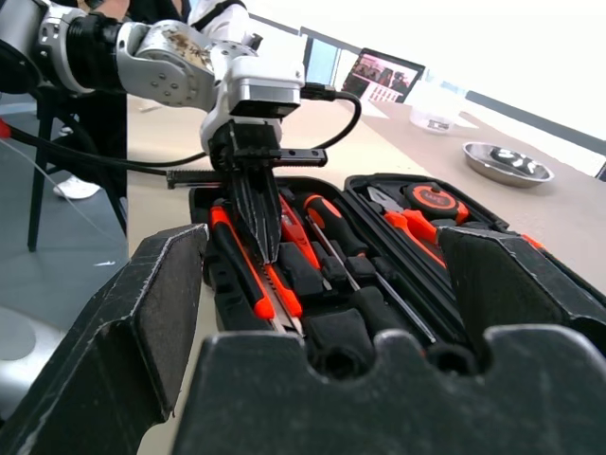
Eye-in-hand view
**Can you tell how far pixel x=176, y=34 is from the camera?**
~29.3 cm

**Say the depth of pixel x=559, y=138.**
~82.5 cm

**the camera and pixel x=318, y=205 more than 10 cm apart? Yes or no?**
Yes

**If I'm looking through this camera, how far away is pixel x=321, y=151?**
~33.7 cm

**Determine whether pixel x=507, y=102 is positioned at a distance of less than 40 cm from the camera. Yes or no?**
No

